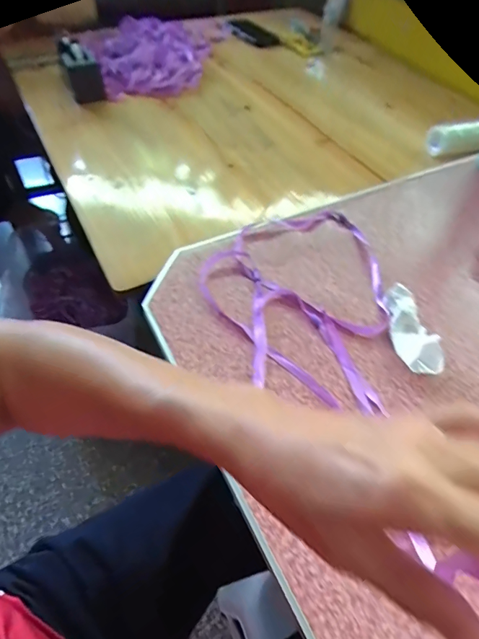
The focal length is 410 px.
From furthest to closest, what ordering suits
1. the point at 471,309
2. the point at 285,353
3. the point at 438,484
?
1. the point at 471,309
2. the point at 285,353
3. the point at 438,484

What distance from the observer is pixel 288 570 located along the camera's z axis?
0.299 meters

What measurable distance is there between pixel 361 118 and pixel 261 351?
585mm

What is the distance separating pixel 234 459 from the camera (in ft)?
0.671

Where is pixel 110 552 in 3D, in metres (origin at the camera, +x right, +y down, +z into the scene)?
(-0.144, 0.259, 0.454)

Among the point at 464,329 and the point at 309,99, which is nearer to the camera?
the point at 464,329

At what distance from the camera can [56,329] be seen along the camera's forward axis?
0.298m

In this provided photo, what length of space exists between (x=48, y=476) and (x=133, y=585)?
69.6 cm

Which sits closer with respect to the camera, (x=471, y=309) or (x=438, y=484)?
(x=438, y=484)

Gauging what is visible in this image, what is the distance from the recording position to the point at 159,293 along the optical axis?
0.457m

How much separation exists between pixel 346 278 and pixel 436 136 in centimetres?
38.2

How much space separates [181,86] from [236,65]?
139mm

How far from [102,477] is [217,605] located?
0.402 m

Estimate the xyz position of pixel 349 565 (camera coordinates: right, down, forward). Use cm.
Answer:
(4.6, 10.4, 17.2)

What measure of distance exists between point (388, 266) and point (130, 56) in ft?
1.984

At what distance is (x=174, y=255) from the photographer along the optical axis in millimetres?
489

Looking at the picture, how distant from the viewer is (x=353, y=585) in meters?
0.295

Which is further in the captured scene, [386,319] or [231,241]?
[231,241]

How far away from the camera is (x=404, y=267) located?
1.647 ft

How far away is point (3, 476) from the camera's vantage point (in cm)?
102.2

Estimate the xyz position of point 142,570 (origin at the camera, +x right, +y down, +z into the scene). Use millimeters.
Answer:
(-105, 271, 441)

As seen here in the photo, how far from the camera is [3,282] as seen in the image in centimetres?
134.5

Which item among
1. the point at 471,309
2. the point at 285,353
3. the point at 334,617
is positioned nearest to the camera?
the point at 334,617
